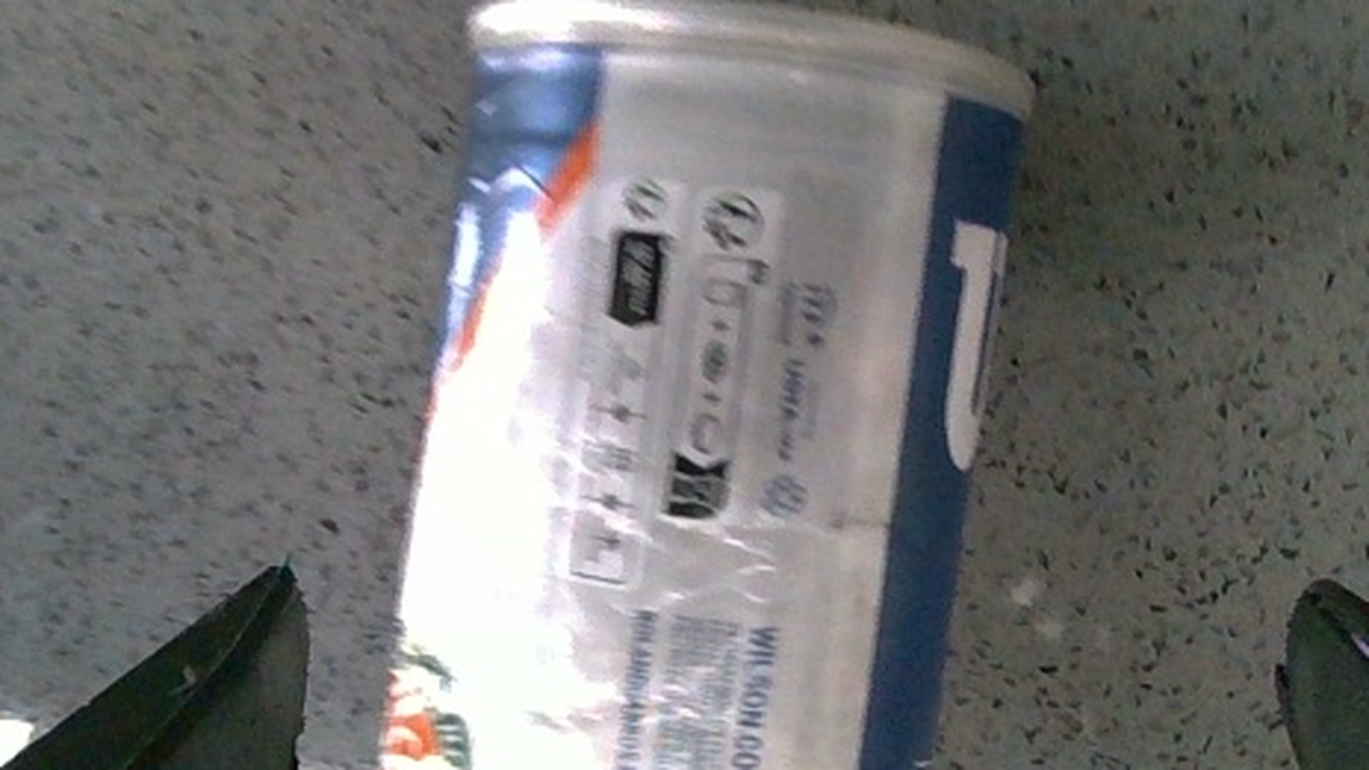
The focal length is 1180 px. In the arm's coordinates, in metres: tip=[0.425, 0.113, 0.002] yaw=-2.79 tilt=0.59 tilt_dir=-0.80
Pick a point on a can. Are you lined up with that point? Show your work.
Can: pixel (730, 240)
Going straight down, the gripper lands at: (812, 558)
Gap right in the image ≈ -0.009 m
Gap up in the image ≈ 0.033 m
Image right, in the arm's axes = (cos(yaw), sin(yaw)) = (cos(-2.79), sin(-2.79)) = (-0.939, -0.344)
Image up, in the arm's axes = (-sin(yaw), cos(yaw)) = (0.344, -0.939)
Move = gap right * image right + gap up * image up = -0.009 * (-0.939, -0.344) + 0.033 * (0.344, -0.939) = (0.020, -0.028) m
Goal = tip + move = (0.425, 0.113) + (0.020, -0.028) = (0.445, 0.085) m
Distance to move = sqrt(0.020^2 + (-0.028)^2) = 0.034 m
Lined up (within 0.02 m)? 0.034 >= 0.02, so no
